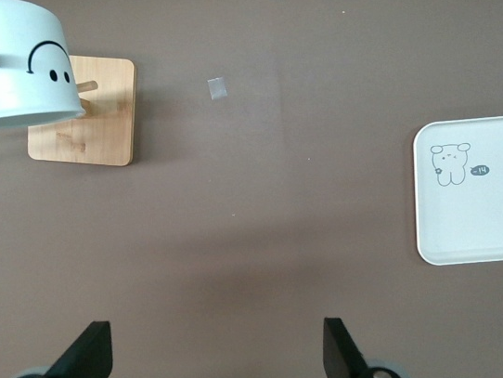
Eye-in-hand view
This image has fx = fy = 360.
From the tips of the fingers, how far is it to the cup @ (8, 62)?
Options: 0.68 m | 0.15 m | 0.25 m | 0.41 m
0.25 m
